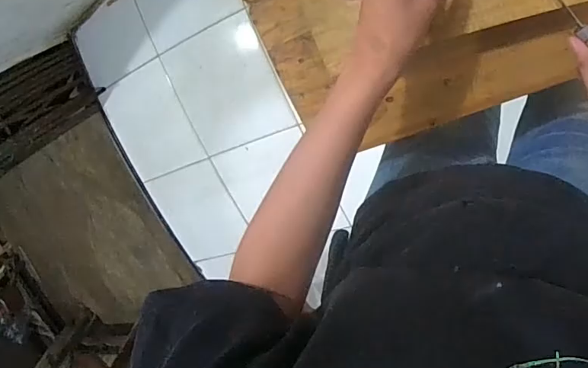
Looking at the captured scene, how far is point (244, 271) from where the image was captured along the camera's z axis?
15.56 inches

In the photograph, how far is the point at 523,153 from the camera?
56.1 centimetres

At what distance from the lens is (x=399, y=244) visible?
0.417 metres

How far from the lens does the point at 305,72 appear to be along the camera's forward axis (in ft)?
1.767

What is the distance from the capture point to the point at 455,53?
46.2 cm

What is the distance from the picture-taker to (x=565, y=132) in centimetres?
51.8

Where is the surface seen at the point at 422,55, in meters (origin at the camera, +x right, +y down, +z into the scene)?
(0.135, -0.139, 0.478)

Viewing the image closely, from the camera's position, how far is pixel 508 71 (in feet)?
1.500

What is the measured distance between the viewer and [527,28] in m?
0.424

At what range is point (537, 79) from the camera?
17.94 inches
